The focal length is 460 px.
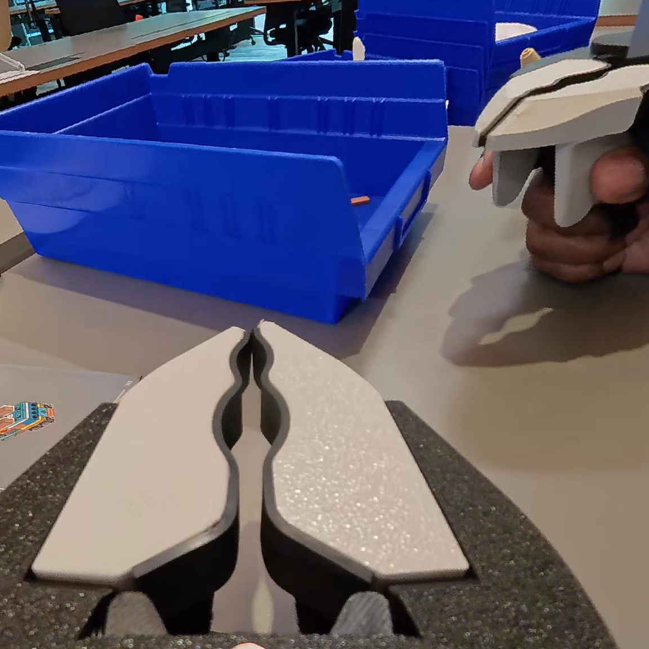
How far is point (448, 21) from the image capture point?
0.693 metres

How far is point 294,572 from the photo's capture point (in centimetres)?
6.8

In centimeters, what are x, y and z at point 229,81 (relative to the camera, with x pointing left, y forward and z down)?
(9.1, 42.0, -21.5)

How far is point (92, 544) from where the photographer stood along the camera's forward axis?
6.0cm

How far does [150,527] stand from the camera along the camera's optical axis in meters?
0.064

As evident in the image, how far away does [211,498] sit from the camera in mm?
70

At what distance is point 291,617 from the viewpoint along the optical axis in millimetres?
152

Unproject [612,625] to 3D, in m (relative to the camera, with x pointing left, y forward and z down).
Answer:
(-0.091, 0.159, 0.100)

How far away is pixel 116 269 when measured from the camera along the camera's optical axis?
328 mm

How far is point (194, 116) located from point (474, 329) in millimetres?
337

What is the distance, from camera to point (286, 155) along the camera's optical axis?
21.9cm

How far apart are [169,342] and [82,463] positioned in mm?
204

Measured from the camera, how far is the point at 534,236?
0.296 m

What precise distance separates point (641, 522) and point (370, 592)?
0.577 feet

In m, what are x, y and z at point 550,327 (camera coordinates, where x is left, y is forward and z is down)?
(-0.123, 0.286, 0.004)

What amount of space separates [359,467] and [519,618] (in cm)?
3.0

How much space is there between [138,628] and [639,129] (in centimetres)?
26.4
